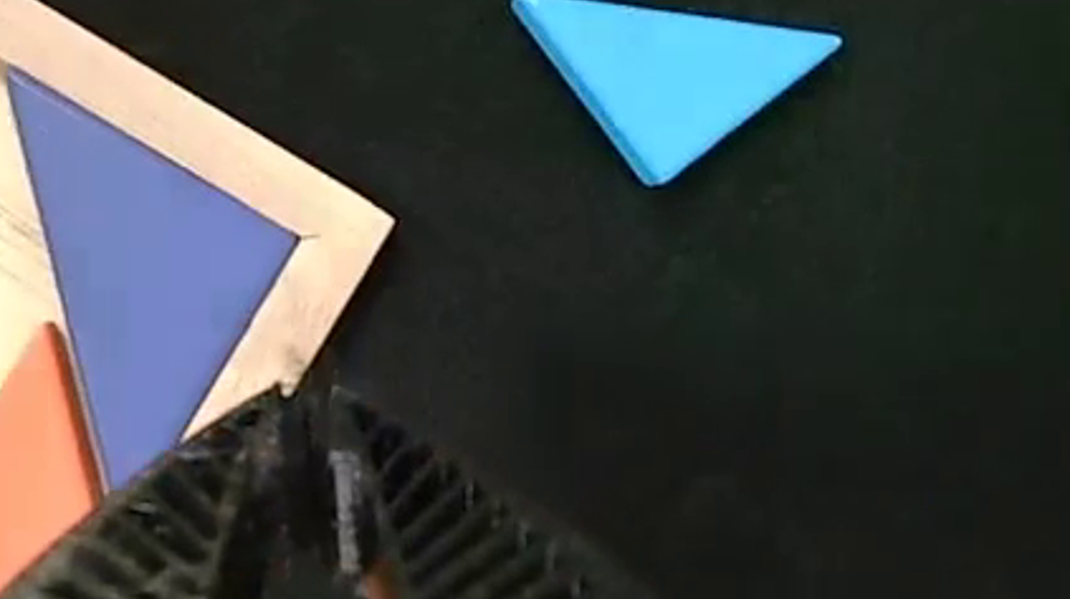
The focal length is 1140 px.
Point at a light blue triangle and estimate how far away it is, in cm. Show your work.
Pixel: (679, 77)
Edge pixels: (653, 186), (678, 11)
Size in pixels = √((678 − 653)² + (186 − 11)²) = 177 px
Actual size ≈ 2.5 cm
Depth = focal length × actual size / size in pixels = 1140 × 2.5 / 177 = 16.1 cm
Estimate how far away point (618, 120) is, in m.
0.161
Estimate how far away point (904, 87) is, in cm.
17.0
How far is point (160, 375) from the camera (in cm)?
15.9
